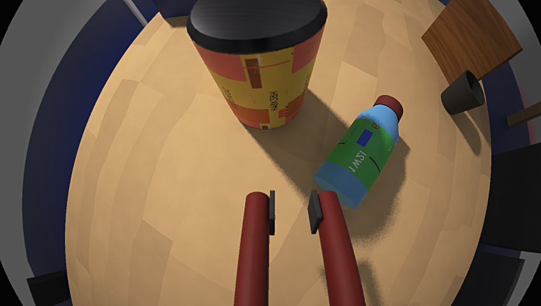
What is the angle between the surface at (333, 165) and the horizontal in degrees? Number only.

51

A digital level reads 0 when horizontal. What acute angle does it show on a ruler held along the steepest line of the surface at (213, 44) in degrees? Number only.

45

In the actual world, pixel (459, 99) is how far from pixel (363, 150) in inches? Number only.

7.4

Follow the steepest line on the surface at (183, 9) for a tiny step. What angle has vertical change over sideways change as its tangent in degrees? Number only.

90

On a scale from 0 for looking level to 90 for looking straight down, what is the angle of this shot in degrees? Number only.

80

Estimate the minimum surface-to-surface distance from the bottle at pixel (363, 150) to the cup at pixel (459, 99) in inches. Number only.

4.7

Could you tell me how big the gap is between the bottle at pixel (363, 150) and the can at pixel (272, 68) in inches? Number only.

1.7

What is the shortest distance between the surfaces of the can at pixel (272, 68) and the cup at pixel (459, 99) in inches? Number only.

8.1

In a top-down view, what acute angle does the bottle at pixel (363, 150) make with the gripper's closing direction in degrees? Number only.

50

